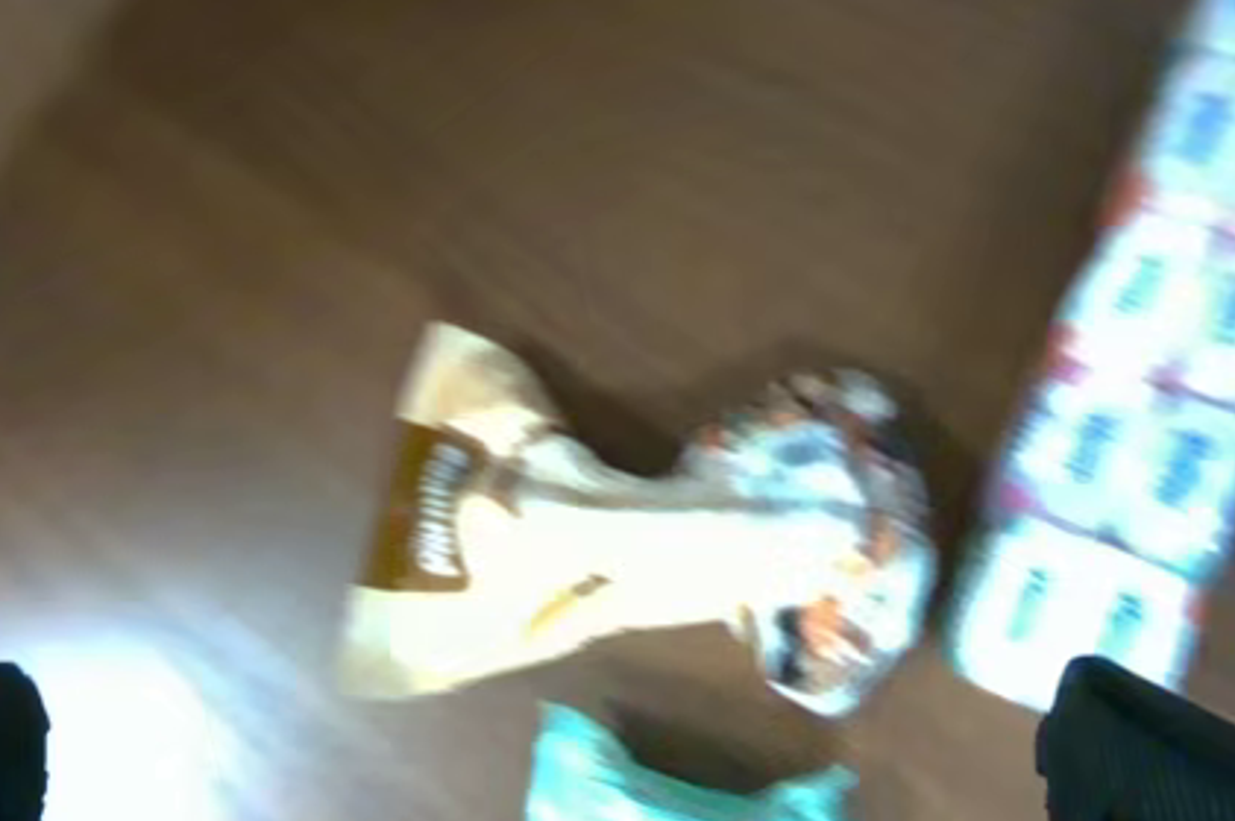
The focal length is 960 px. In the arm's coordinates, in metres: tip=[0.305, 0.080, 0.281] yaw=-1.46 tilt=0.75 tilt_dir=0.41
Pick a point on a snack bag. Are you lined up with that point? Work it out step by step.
Snack bag: pixel (541, 552)
Going straight down, the gripper lands at: (770, 655)
Error right in the picture ~ -0.083 m
Error up in the picture ~ 0.037 m
Picture right, in the arm's axes = (cos(yaw), sin(yaw)) = (cos(-1.46), sin(-1.46)) = (0.111, -0.994)
Picture up, in the arm's axes = (-sin(yaw), cos(yaw)) = (0.994, 0.111)
Move = error right * picture right + error up * picture up = -0.083 * (0.111, -0.994) + 0.037 * (0.994, 0.111) = (0.028, 0.087) m
Goal = tip + move = (0.305, 0.080) + (0.028, 0.087) = (0.333, 0.167) m
Distance to move = sqrt(0.028**2 + 0.087**2) = 0.091 m
Lined up (within 0.02 m)? 0.091 >= 0.02, so no
